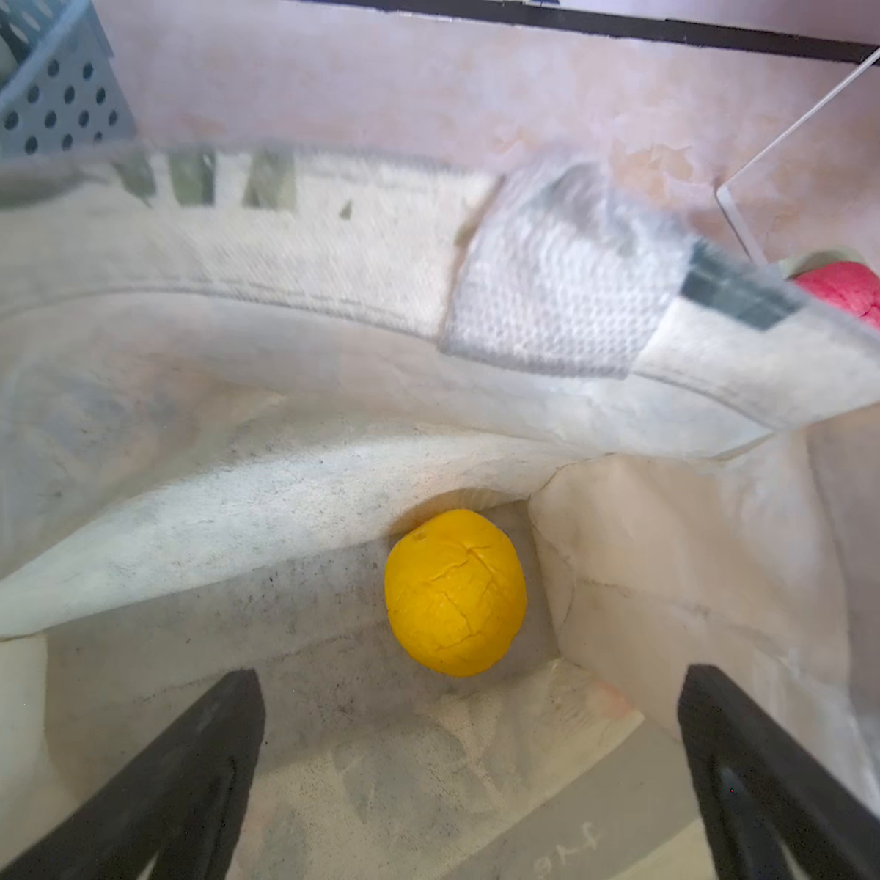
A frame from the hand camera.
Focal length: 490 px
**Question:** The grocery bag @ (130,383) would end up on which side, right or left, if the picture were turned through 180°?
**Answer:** right

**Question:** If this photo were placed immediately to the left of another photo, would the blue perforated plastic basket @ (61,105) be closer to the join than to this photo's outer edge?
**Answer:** no

